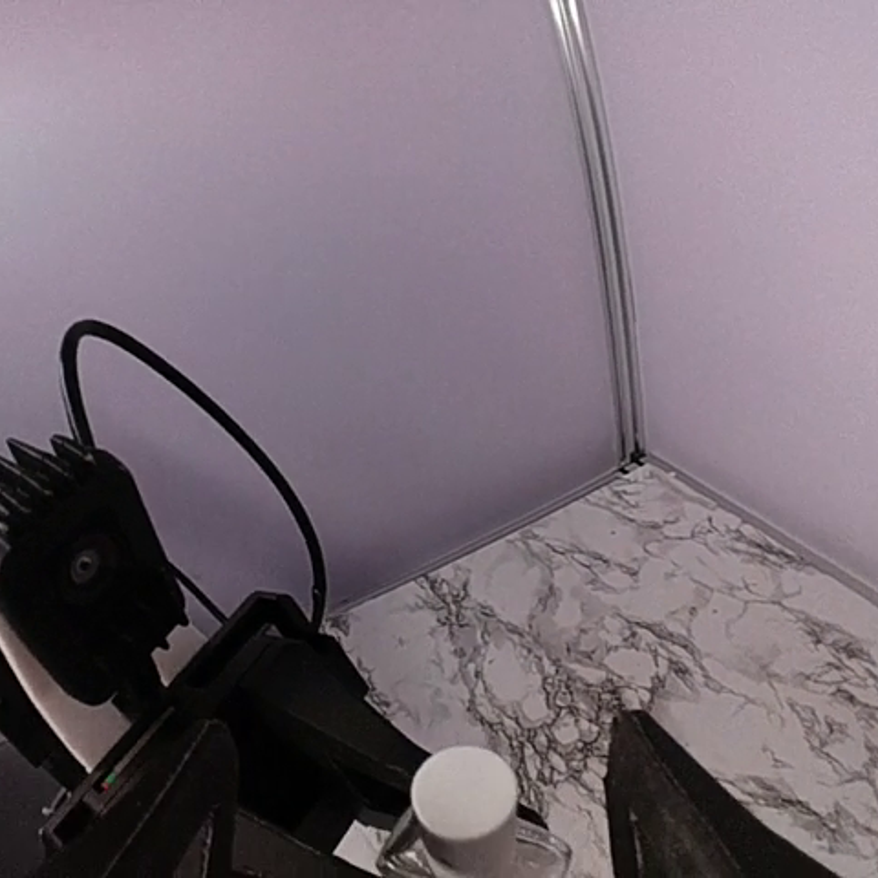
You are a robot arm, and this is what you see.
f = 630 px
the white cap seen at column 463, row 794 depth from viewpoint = 7.9 cm
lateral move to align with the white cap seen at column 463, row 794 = 0.6 cm to the right
